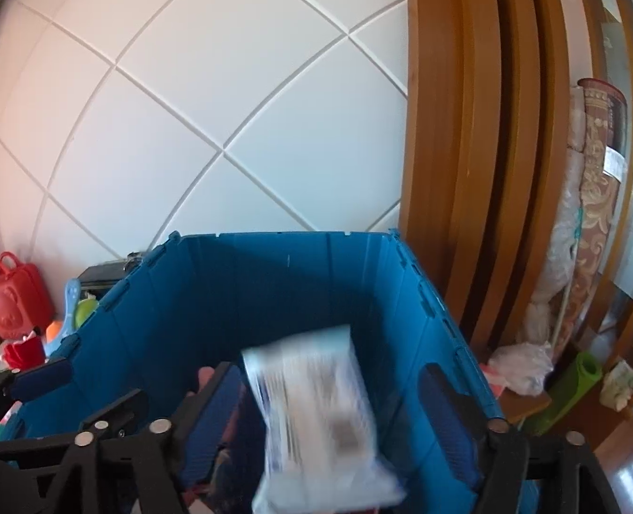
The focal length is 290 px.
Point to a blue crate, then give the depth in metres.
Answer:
[265, 287], 0.516 metres

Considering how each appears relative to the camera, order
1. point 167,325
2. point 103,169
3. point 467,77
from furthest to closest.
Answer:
point 103,169 → point 467,77 → point 167,325

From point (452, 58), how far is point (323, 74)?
0.295m

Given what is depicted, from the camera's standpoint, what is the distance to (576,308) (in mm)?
708

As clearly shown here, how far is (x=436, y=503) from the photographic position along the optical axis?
0.167 m

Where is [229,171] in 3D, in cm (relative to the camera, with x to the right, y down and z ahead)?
(-20.7, -20.6, 65.3)

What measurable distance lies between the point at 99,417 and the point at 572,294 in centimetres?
113.6

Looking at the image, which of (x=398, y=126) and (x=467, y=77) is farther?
(x=398, y=126)

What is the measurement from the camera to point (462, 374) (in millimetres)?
194

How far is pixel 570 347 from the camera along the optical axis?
806 millimetres

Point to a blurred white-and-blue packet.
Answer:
(317, 419)

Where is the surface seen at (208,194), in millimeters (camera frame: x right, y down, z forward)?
(-263, -157, 667)

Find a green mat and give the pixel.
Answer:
[576,381]

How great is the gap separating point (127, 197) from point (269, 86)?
44.5cm

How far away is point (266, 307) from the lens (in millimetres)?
527

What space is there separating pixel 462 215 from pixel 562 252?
40.3 centimetres

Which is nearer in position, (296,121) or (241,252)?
(241,252)

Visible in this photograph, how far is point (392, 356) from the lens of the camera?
1.203 feet

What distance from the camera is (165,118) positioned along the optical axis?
0.575 metres

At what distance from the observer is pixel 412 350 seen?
0.301 m
